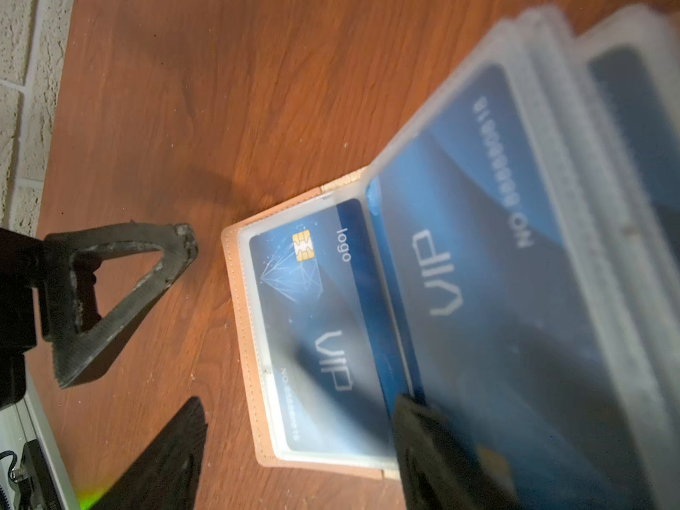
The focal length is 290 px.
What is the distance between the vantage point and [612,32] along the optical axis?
81mm

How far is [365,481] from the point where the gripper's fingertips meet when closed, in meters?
0.038

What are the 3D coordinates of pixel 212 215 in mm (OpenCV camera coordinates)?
(-72, -21, 152)

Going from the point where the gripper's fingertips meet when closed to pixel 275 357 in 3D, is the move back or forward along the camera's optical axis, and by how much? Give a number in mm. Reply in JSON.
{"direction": "forward", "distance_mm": 30}

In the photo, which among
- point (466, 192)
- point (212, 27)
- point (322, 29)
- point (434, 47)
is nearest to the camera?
point (466, 192)

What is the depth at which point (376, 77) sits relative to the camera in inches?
4.32

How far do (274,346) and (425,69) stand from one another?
0.379ft

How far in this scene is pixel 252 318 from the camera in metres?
0.132

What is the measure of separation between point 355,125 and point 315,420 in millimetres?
111

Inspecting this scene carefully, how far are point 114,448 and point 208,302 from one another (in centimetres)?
16.1

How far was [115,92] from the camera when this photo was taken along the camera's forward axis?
22.0cm

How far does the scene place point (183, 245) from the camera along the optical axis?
0.385ft

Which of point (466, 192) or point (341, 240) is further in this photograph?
point (341, 240)

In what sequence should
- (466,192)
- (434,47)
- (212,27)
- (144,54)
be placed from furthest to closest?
(144,54) → (212,27) → (434,47) → (466,192)

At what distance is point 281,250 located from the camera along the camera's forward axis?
123 mm

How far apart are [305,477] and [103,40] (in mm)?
362

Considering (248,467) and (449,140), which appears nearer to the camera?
(449,140)

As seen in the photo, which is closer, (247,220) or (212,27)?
(247,220)

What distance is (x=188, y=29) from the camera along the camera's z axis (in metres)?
0.171

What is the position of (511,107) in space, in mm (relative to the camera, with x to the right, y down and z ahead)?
(36, -29, 66)

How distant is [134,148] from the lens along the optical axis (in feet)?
0.658

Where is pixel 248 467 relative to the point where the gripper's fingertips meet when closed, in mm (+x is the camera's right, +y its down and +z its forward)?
(-32, 47, 41)

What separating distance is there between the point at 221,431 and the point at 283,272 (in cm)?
9.1

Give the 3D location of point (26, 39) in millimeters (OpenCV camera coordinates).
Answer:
(-389, -251, 300)

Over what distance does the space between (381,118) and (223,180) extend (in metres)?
0.089

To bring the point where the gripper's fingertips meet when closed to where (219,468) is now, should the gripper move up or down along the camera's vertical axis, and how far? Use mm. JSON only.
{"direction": "down", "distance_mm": 56}

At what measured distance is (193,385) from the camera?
15.6 cm
